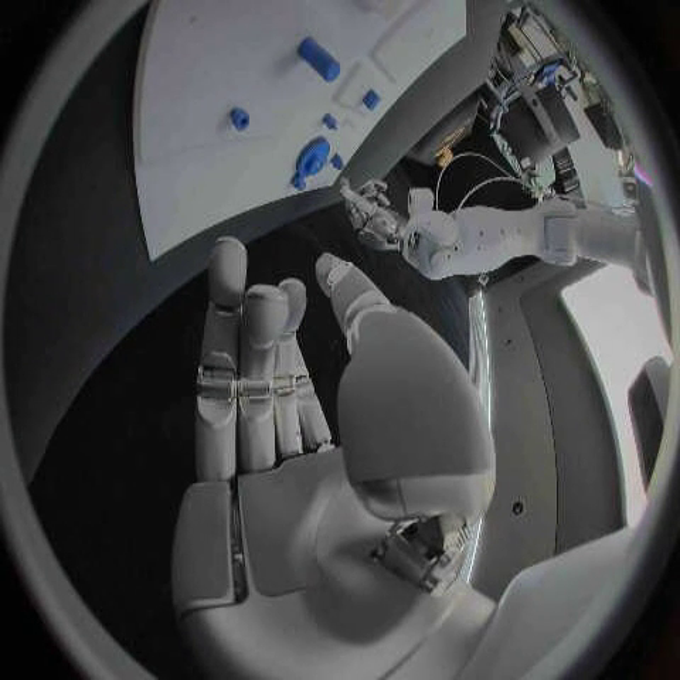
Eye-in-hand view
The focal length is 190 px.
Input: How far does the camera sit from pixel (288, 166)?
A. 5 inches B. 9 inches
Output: B. 9 inches
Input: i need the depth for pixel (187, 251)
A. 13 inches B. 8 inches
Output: B. 8 inches
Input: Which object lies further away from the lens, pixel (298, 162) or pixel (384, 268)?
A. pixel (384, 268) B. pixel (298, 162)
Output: A. pixel (384, 268)
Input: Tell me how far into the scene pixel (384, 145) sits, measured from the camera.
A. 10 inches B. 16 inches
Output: B. 16 inches
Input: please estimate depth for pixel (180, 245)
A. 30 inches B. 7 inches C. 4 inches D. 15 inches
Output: B. 7 inches
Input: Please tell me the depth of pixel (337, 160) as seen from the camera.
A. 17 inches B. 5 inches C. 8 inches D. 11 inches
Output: D. 11 inches
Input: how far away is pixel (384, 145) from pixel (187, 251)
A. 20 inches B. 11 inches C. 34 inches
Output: A. 20 inches
